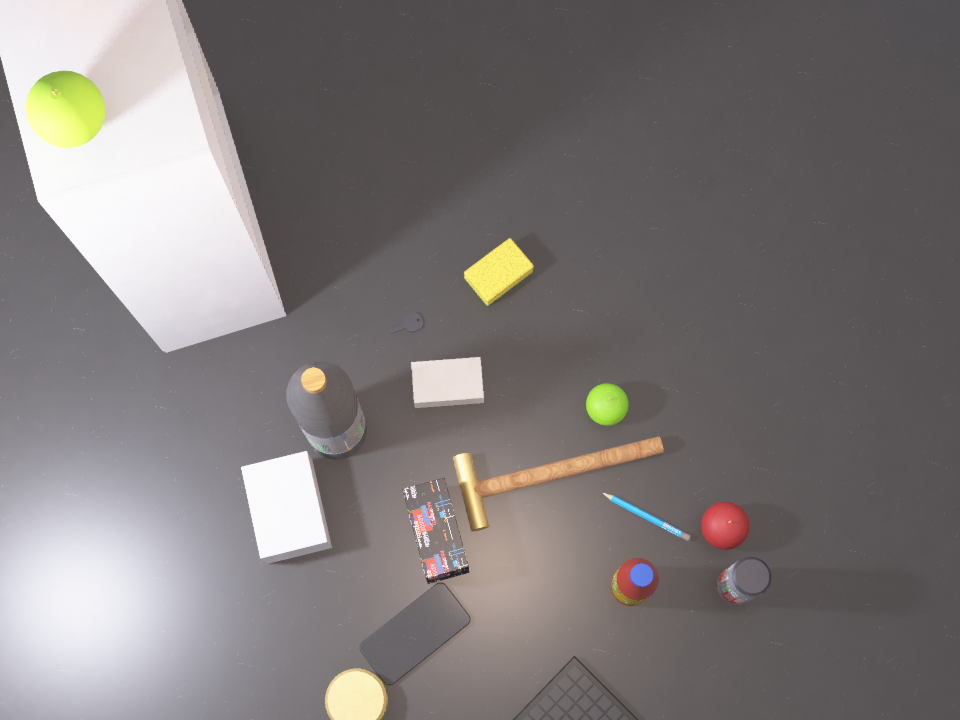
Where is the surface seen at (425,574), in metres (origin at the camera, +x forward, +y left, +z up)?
(1.947, 0.075, -0.295)

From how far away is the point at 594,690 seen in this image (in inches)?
77.47

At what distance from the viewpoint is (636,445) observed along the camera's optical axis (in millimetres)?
2048

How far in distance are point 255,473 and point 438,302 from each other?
37.8 centimetres

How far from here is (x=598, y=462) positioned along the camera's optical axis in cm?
204.2

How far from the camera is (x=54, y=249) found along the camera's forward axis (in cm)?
214.9

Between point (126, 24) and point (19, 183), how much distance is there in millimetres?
697

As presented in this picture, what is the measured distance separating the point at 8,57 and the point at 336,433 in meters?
0.642

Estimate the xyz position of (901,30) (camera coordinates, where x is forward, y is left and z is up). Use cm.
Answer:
(224.3, -66.8, 52.2)

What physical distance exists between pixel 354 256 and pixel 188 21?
1.373 ft

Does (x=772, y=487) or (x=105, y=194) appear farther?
(x=772, y=487)

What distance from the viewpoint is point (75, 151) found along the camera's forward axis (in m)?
1.525

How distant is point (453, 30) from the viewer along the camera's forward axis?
224.2 cm

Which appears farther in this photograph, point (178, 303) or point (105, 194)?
point (178, 303)

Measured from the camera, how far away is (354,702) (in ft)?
6.384

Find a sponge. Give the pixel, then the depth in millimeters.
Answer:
(498, 272), 2106 millimeters

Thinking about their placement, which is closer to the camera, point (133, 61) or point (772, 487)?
point (133, 61)

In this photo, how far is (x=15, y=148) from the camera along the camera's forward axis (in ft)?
7.187

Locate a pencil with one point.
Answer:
(648, 517)
